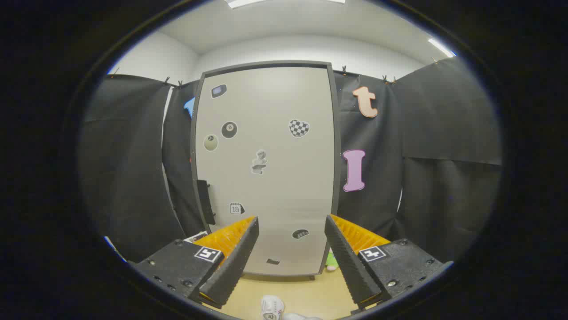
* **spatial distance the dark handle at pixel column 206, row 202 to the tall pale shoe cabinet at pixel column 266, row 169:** 195 mm
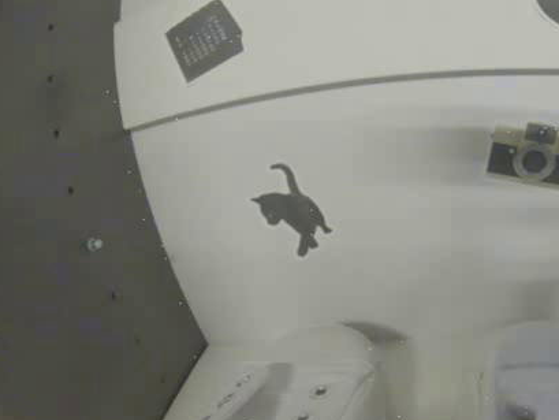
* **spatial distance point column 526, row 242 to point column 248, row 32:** 182 mm
